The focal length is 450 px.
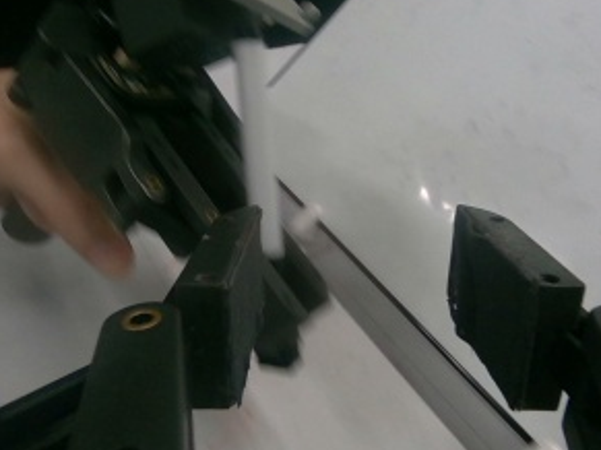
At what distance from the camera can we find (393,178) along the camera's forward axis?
259 millimetres

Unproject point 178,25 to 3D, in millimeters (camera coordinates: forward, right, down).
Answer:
(137, -37, -61)

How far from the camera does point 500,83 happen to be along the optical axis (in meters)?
0.245

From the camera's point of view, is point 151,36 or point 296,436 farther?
point 296,436

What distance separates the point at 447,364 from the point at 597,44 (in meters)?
0.186

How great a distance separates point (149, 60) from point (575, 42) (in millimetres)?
217

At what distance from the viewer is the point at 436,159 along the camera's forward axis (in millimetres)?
248

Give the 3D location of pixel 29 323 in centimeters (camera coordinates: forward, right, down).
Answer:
(25.1, -14.8, 5.4)

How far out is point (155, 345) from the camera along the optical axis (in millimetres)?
64

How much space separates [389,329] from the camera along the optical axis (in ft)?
0.837

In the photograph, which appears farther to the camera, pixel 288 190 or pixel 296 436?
pixel 288 190

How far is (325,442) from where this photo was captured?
0.681ft

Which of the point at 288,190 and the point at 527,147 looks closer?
the point at 527,147

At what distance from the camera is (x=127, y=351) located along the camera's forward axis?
0.206 feet

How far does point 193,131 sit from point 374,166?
0.128m

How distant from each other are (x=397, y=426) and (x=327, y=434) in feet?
0.112

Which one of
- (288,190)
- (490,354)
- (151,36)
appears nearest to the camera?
(490,354)

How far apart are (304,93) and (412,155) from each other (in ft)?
0.348

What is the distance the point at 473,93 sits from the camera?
25.2 cm

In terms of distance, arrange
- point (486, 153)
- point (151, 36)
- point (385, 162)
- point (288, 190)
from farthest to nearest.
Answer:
point (288, 190), point (385, 162), point (486, 153), point (151, 36)

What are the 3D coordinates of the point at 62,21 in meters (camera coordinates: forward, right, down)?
(0.147, -0.077, -0.066)

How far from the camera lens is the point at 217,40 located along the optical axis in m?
0.149

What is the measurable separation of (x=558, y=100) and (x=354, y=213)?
0.123 meters
